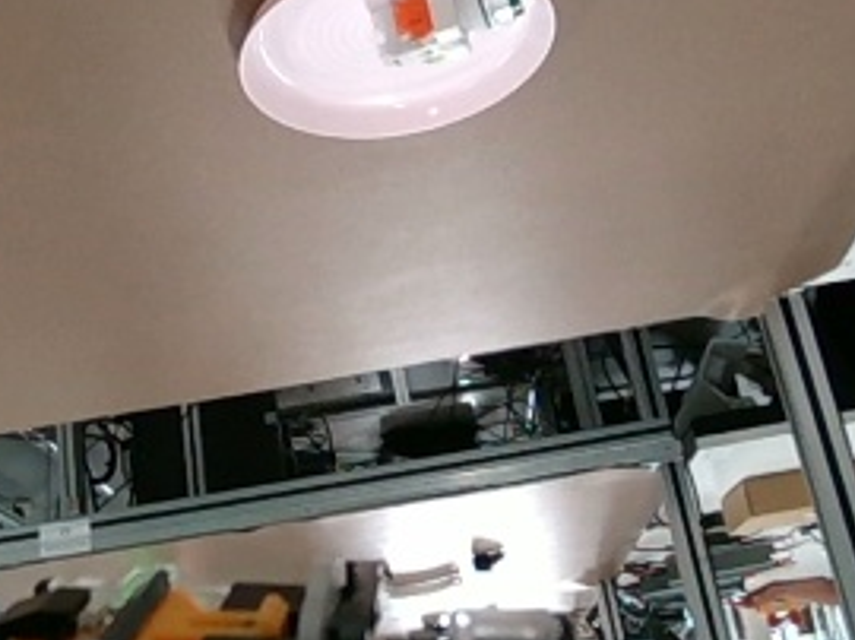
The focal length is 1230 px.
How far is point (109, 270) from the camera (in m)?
0.94
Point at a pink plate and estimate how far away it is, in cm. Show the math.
Position in the image: (318, 77)
Edges: (242, 60), (552, 15)
Apparent size = √((552 - 242)² + (60 - 15)²) = 313 px
True size ≈ 17.7 cm
Distance from the camera = focal length × true size / apparent size = 1230 × 17.7 / 313 = 69.6 cm
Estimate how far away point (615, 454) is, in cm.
186.0
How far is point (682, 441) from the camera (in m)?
1.86
